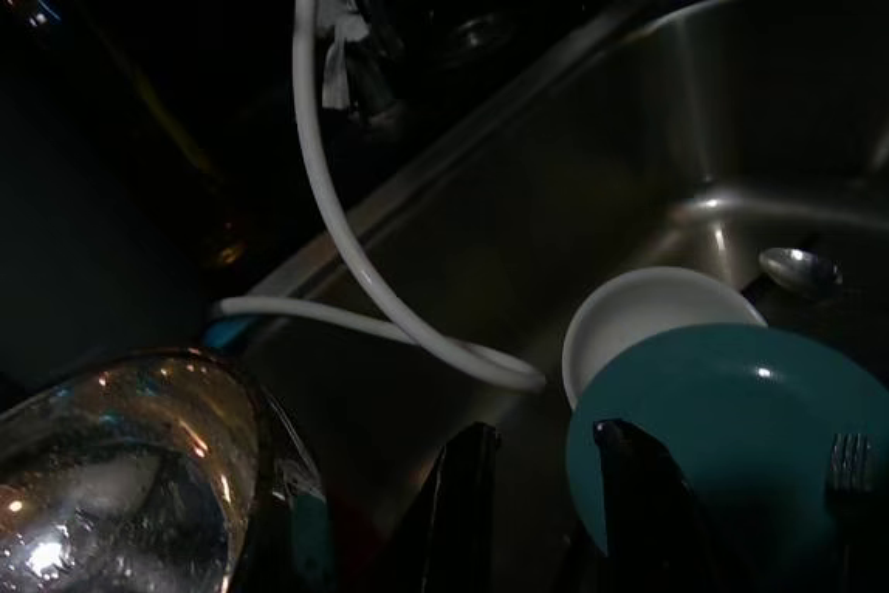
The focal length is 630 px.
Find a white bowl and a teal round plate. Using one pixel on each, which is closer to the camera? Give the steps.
White bowl: at (645, 302), depth ≈ 46.2 cm
Teal round plate: at (748, 403), depth ≈ 40.8 cm
Compare the depths: 40.8 < 46.2
Answer: teal round plate
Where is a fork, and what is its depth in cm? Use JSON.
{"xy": [852, 468], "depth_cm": 36.3}
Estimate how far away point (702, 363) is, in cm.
42.8
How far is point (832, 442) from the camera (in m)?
0.378
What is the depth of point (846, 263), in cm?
49.0
